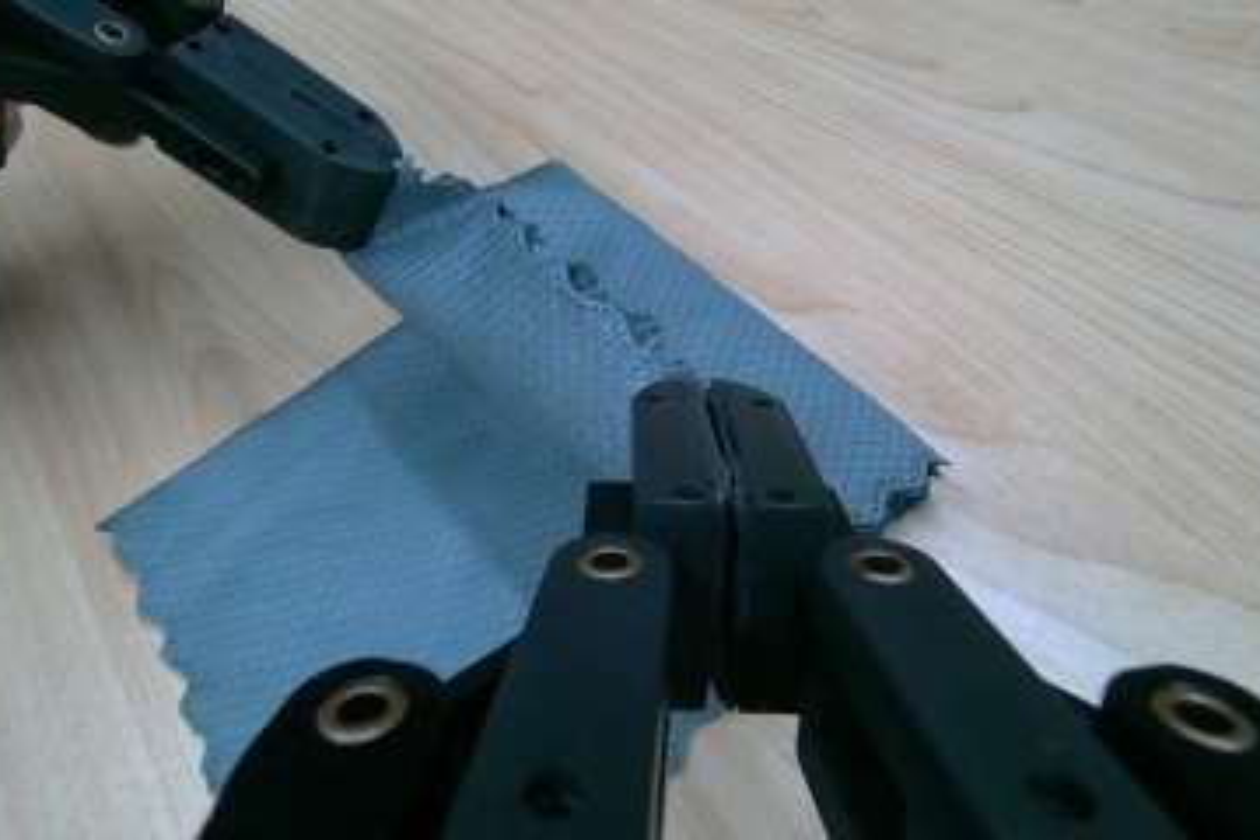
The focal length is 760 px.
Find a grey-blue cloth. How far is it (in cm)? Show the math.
Location: (348, 537)
Edge pixels: (121, 556), (746, 307)
Span in the image = sqrt((746 - 121)^2 + (556 - 307)^2) = 673 px
Physical span: about 15.0 cm
Distance = focal length * physical span / span in the image = 760 * 15.0 / 673 = 16.9 cm
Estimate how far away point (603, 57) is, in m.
0.260
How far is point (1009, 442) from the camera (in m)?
0.159
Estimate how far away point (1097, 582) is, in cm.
14.1
